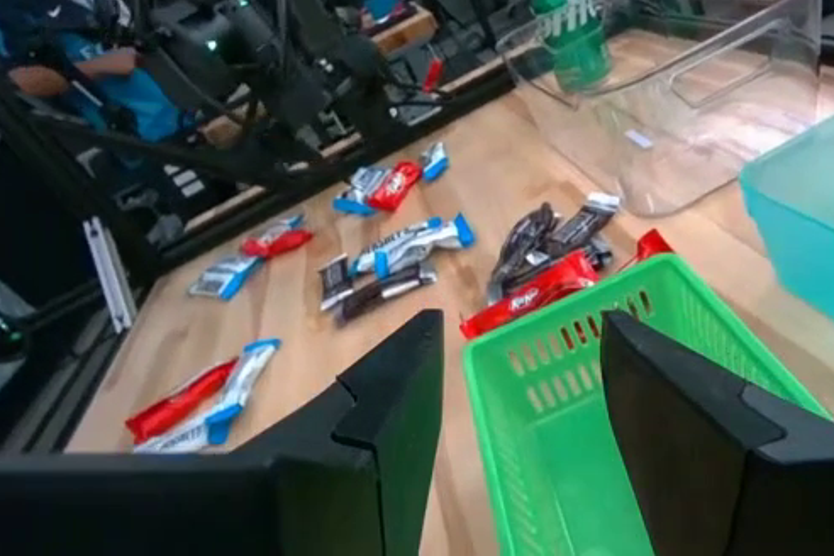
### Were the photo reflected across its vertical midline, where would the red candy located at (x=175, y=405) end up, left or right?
right

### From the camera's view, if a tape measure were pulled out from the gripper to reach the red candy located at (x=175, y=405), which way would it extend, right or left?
left

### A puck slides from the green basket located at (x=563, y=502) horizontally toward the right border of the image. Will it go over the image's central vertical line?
no

